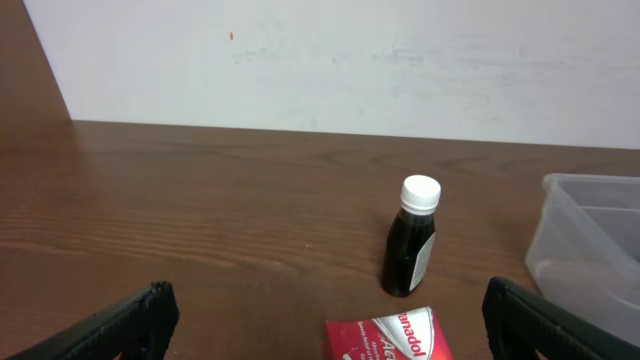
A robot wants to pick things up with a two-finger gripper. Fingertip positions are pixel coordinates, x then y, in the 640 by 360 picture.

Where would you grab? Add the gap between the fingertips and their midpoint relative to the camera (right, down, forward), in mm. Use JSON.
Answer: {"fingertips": [[385, 210], [448, 224]], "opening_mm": 51, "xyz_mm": [77, 30, 269]}

